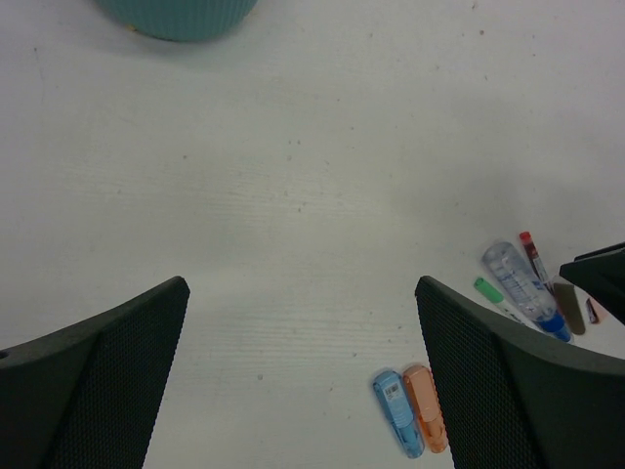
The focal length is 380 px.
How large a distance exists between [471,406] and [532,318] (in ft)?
1.157

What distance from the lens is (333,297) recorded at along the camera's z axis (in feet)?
1.107

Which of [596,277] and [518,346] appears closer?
[518,346]

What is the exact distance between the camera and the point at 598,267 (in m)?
0.320

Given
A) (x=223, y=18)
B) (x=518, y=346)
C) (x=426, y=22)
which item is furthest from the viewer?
(x=426, y=22)

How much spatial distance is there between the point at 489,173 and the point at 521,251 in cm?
9.2

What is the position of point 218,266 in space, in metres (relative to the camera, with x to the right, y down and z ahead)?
(-0.081, 0.023, 0.308)

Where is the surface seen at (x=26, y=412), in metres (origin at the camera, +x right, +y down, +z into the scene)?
(-0.054, 0.032, 0.069)

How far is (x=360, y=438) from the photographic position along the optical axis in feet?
1.126

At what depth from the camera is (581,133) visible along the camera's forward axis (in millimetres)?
433

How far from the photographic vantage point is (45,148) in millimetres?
272

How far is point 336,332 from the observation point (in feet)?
1.109

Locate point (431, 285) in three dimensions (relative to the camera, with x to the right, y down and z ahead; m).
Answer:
(0.038, 0.016, 0.129)

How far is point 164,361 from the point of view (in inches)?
4.99

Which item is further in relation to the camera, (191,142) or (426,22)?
(426,22)

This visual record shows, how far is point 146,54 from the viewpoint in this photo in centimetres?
29.3

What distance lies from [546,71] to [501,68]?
0.206 feet

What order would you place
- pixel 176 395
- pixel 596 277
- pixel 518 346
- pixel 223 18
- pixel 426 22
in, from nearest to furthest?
pixel 518 346 → pixel 223 18 → pixel 176 395 → pixel 596 277 → pixel 426 22

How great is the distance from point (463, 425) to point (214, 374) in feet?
0.805

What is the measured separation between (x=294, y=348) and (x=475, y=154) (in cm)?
26.1

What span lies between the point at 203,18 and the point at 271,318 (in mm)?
230

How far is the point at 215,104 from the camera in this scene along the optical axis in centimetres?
30.9
